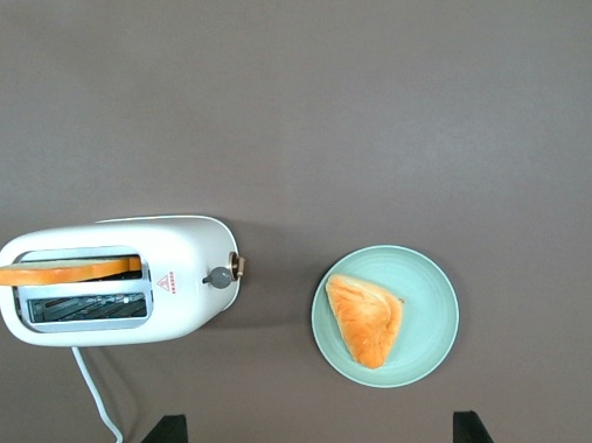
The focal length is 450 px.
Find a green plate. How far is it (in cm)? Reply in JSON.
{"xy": [398, 268], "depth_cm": 61.3}
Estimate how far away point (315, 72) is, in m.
0.592
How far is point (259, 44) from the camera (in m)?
0.590
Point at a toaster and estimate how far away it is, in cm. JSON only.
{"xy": [182, 276], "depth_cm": 46.7}
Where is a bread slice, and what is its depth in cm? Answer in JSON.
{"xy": [367, 311], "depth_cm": 58.1}
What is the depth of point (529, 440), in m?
0.647
